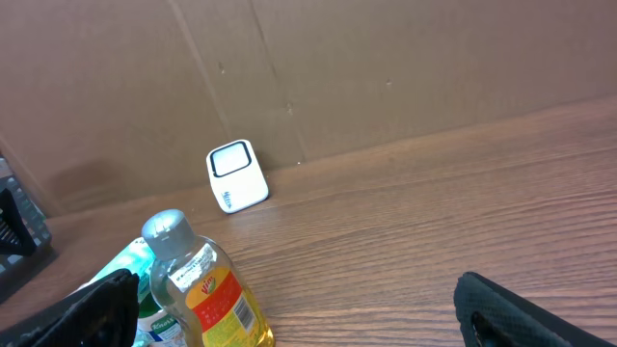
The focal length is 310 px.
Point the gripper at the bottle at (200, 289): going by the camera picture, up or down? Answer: Down.
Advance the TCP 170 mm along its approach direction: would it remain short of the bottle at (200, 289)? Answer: No.
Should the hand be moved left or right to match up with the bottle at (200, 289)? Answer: Left.
